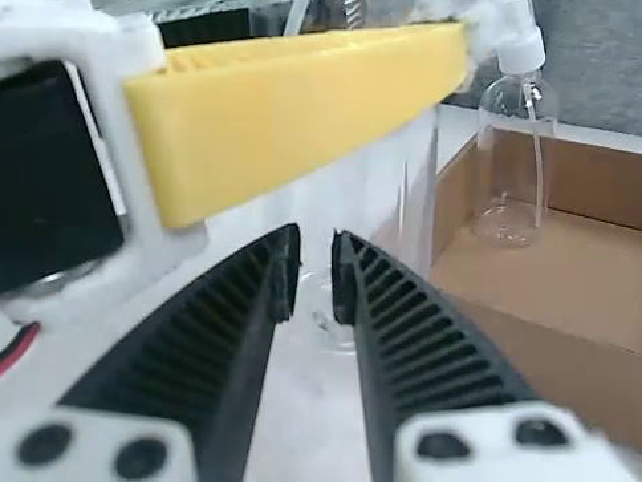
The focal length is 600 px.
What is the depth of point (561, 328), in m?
0.29
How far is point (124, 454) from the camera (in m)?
0.07
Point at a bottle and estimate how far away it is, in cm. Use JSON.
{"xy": [519, 106], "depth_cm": 30.9}
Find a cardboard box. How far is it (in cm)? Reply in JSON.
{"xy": [625, 315], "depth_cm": 29.7}
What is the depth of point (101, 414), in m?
0.08
